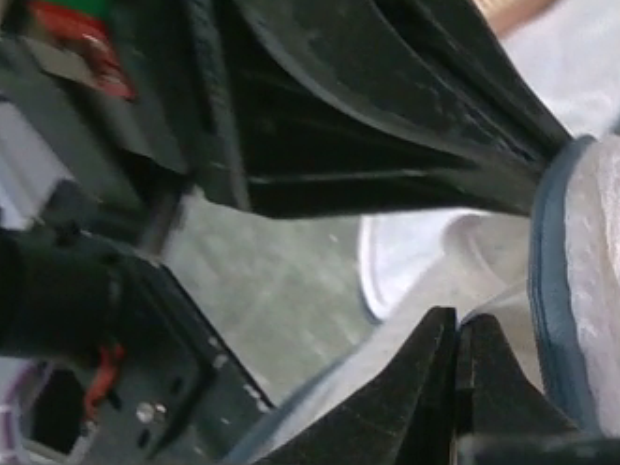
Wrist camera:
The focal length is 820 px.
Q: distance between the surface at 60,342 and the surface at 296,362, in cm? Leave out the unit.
13.5
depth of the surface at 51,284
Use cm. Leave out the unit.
45.2
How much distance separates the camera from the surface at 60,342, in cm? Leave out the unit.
46.0
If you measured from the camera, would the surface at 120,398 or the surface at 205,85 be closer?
surface at 205,85
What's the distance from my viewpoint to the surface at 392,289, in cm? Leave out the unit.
36.4
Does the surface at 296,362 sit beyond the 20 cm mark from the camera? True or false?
true
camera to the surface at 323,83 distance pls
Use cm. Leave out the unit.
12.2
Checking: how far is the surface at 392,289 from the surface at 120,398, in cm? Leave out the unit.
18.4
